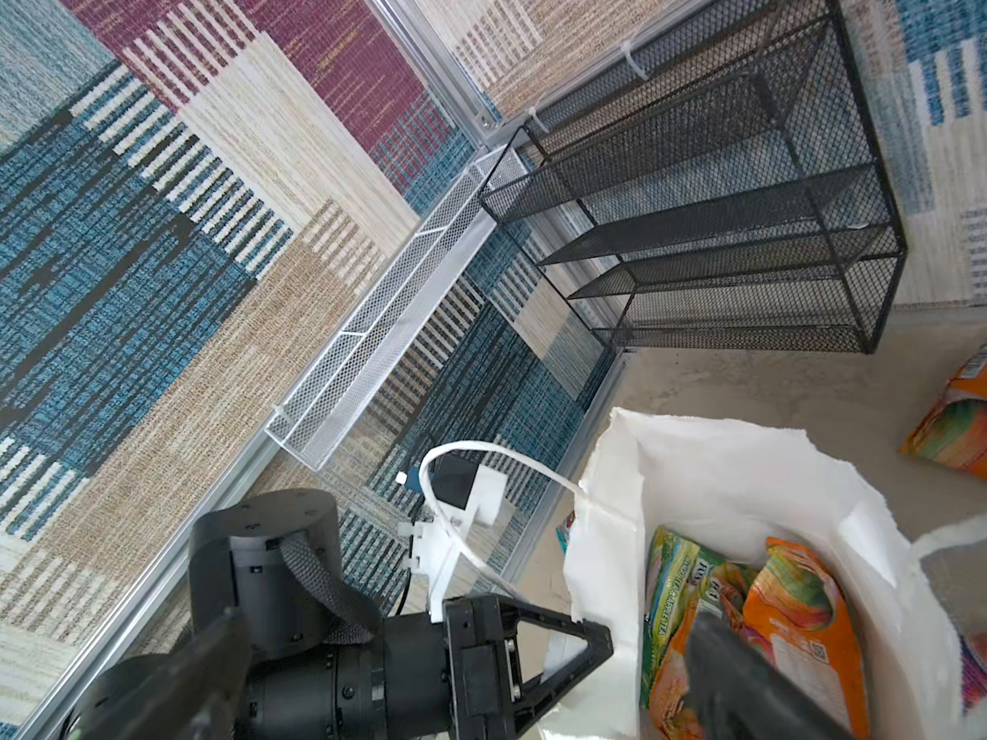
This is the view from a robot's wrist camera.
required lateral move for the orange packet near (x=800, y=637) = Right
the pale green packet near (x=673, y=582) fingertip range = 0.345 meters
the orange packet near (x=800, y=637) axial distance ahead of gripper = 0.133 meters
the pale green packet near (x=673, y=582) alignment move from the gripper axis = 0.177 meters right, 0.215 meters down
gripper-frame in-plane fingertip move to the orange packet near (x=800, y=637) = 0.228 meters right, 0.185 meters down
